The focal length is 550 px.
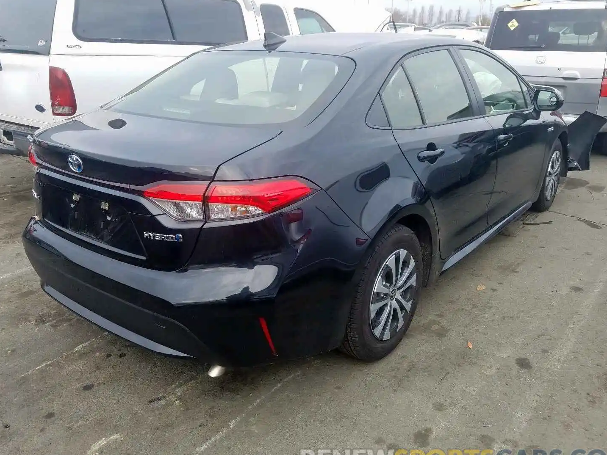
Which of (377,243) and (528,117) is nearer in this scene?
(377,243)

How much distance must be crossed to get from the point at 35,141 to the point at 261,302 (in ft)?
4.66

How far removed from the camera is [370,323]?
8.76 feet

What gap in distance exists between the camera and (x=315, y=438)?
235 centimetres

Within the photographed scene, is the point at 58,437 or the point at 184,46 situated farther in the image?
the point at 184,46

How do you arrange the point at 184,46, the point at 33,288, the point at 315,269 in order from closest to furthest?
1. the point at 315,269
2. the point at 33,288
3. the point at 184,46

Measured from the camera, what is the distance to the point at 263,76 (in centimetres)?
299

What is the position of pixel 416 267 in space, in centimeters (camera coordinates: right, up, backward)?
(61, -21, -292)

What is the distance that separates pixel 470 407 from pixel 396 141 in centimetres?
132

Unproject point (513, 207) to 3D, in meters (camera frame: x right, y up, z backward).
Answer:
(1.60, 0.15, -4.13)

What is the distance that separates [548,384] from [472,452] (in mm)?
666

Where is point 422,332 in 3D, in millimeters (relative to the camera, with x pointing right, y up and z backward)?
(695, -613, -3169)

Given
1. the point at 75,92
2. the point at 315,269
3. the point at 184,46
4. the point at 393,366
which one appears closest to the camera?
the point at 315,269

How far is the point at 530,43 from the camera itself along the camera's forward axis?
7048 mm

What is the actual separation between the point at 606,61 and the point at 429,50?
4.31m

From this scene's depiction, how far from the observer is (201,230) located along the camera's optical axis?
2.09m

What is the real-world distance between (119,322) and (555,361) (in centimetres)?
222

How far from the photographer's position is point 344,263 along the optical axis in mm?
2362

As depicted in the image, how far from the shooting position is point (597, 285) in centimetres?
372

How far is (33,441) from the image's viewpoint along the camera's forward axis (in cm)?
232

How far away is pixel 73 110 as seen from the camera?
4664 millimetres

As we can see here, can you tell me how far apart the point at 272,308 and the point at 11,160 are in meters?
5.98

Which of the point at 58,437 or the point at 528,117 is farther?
the point at 528,117
